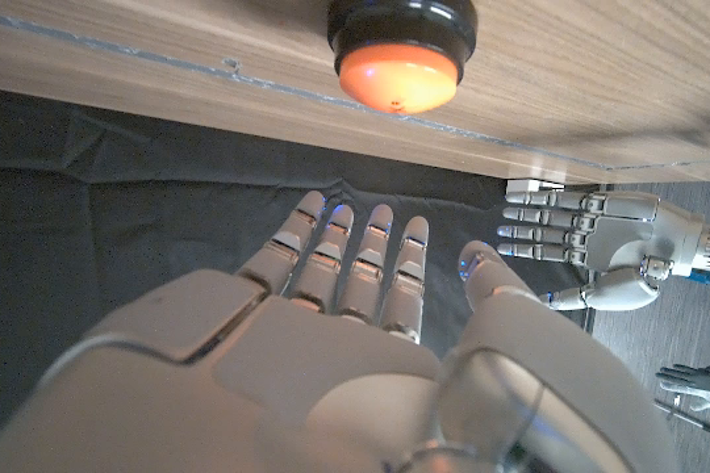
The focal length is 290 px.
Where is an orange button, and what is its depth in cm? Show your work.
Pixel: (397, 76)
Opposite edges: (341, 79), (456, 79)
Apparent span = 456 - 341 = 115 px
Real span ≈ 6.2 cm
Depth = focal length × real span / apparent span = 290 × 6.2 / 115 = 15.6 cm
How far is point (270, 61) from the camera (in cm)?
23.2
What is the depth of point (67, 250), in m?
0.460
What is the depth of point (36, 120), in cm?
42.3
